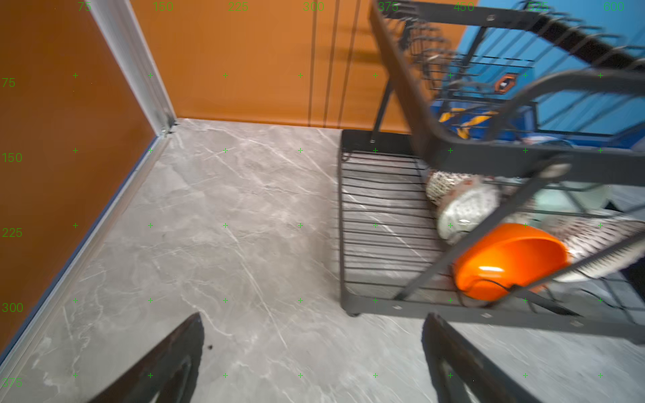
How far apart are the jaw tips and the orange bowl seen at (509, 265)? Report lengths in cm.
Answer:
About 33.2 cm from the orange bowl seen at (509, 265).
